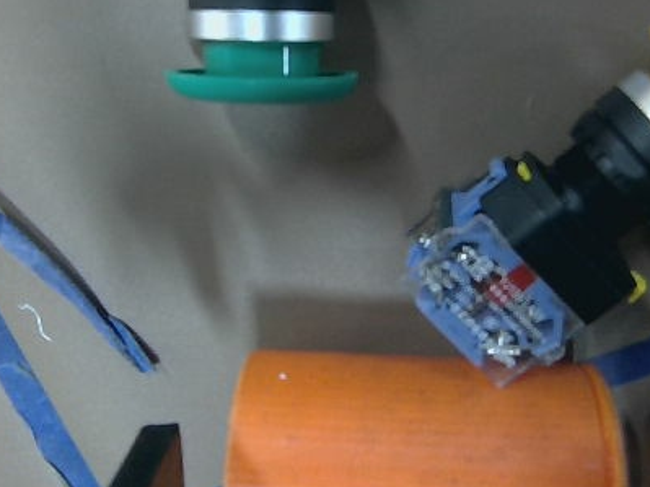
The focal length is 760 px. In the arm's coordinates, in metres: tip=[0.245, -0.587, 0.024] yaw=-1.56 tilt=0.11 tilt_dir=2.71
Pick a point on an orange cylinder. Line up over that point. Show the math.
Orange cylinder: pixel (427, 456)
Going straight down, the gripper lands at: (406, 436)
Offset right in the picture ≈ 0.004 m
Offset up in the picture ≈ 0.001 m
Picture right, in the arm's axes = (cos(yaw), sin(yaw)) = (cos(-1.56), sin(-1.56)) = (0.011, -1.000)
Picture up, in the arm's axes = (-sin(yaw), cos(yaw)) = (1.000, 0.011)
Move = offset right × picture right + offset up × picture up = 0.004 × (0.011, -1.000) + 0.001 × (1.000, 0.011) = (0.001, -0.004) m
New position = tip + move = (0.245, -0.587) + (0.001, -0.004) = (0.246, -0.591) m
Length of the move = √(0.001² + (-0.004)²) = 0.004 m
Lined up before the move (within 0.02 m)? 0.004 < 0.02, so yes
